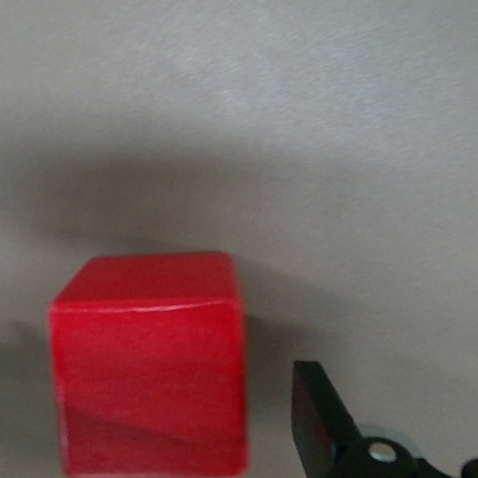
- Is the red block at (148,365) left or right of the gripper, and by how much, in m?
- 0.006 m to the right
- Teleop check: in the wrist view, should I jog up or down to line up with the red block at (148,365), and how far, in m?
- 0.020 m up
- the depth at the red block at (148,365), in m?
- 0.125 m
